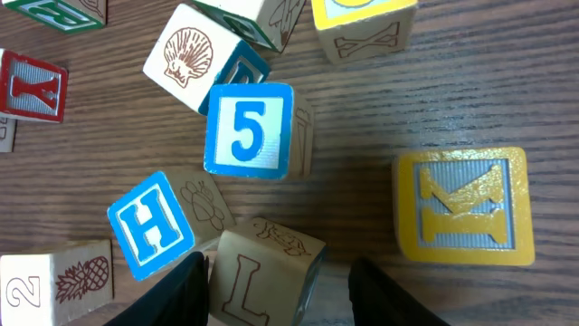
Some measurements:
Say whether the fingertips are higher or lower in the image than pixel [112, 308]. higher
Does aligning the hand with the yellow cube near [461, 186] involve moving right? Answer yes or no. yes
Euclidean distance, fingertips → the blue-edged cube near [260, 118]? 4.9 cm
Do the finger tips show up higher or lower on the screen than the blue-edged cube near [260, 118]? lower
